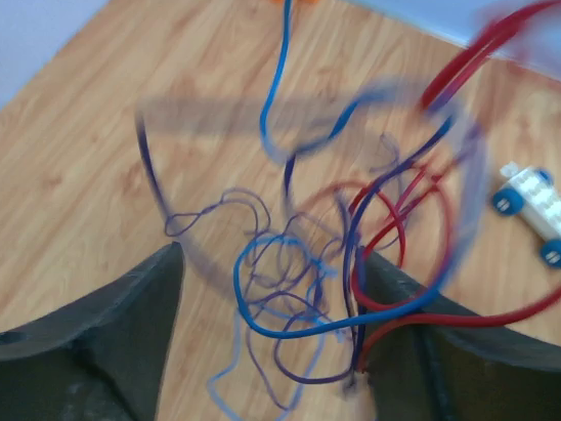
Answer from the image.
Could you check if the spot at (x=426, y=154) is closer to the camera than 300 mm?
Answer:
No
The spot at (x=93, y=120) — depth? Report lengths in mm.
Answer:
Looks like 419 mm.
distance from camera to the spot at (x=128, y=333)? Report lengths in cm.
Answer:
Its depth is about 9.3 cm.
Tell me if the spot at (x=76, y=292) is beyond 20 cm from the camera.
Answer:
Yes
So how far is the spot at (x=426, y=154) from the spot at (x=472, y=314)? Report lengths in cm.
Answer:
It's about 40.1 cm.
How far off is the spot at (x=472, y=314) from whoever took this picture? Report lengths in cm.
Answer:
It's about 9.2 cm away.
